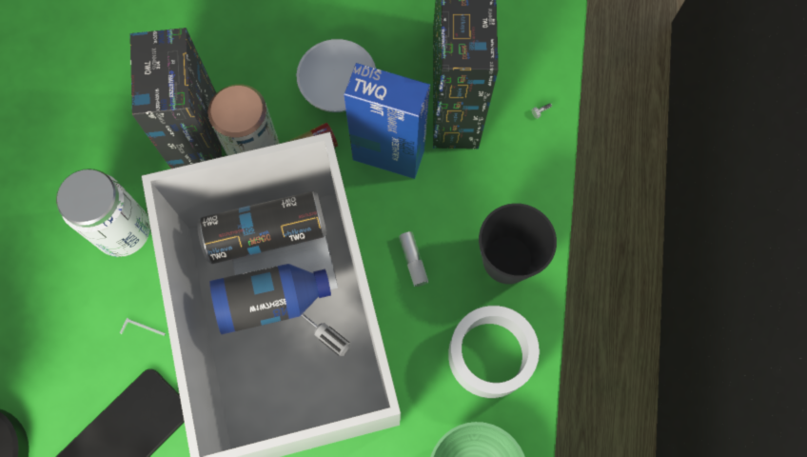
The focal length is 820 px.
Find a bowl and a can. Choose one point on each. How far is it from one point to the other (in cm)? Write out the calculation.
Bowl: at (329, 72), depth ≈ 106.9 cm
Can: at (261, 228), depth ≈ 87.7 cm
Difference in the image plane ≈ 21.1 cm
Depth difference = 106.9 - 87.7 = 19.2 cm
Distance = √(difference in the image plane² + depth difference²) = √(21.1² + 19.2²) = 28.5 cm
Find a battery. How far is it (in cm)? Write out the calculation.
Pixel: (413, 259)
Edges: (405, 233), (421, 285)
Apparent span = √((421 - 405)² + (285 - 233)²) = 54 px
Physical span ≈ 6.6 cm
Distance from the camera = focal length · physical span / apparent span = 820 · 6.6 / 54 = 100.2 cm
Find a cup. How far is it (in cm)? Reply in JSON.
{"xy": [516, 243], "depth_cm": 100.3}
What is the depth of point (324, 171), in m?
0.944
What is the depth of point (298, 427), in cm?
93.7
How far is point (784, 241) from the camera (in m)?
1.128
